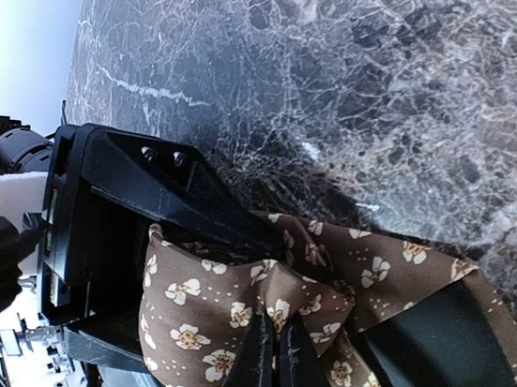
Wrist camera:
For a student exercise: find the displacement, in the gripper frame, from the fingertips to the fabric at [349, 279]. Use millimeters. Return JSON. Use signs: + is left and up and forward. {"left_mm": -24, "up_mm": 12, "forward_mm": 9}
